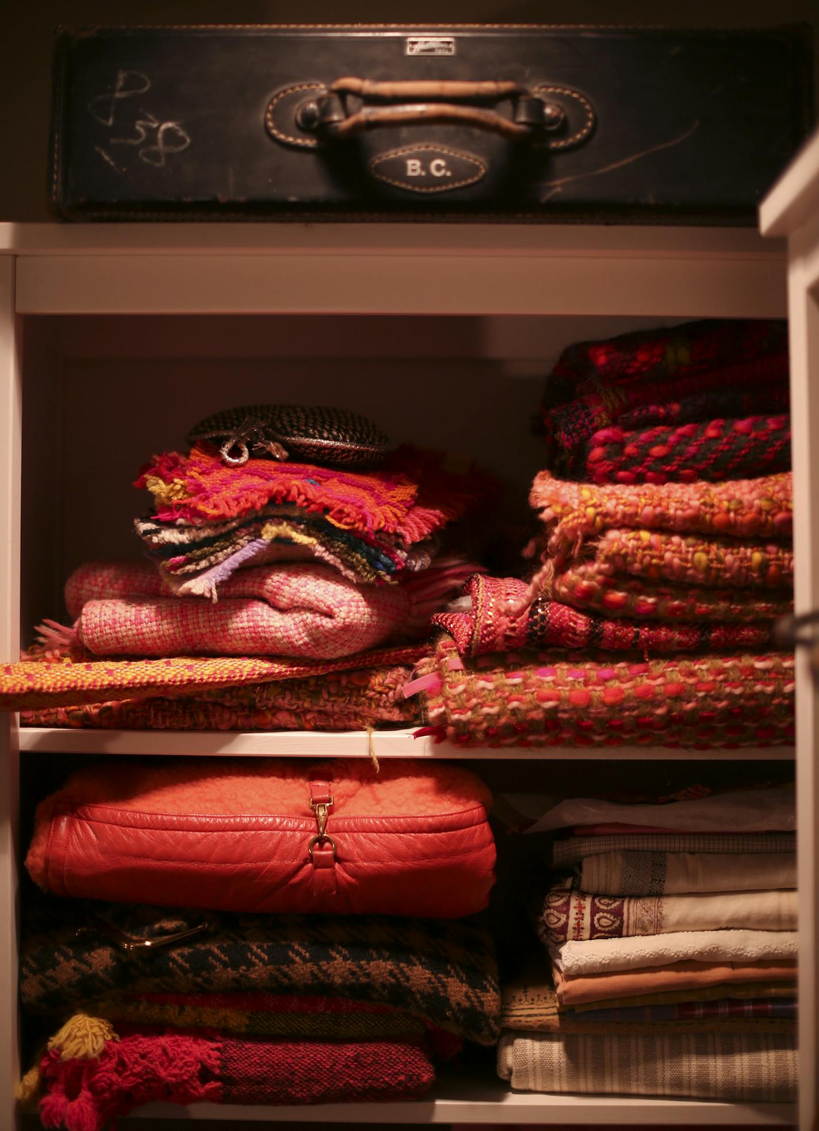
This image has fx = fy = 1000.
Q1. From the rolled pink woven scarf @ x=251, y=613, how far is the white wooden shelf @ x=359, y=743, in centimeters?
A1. 12.4

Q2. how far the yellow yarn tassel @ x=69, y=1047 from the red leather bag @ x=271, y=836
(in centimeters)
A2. 21.4

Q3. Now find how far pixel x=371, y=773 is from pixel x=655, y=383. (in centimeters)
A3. 35.9

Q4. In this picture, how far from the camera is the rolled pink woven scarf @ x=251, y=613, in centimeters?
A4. 72.4

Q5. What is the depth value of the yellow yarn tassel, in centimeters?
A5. 72.3

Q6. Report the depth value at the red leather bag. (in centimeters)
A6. 71.4

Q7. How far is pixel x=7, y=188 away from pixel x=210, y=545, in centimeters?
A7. 49.9

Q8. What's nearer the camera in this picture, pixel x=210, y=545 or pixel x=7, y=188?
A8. pixel x=210, y=545

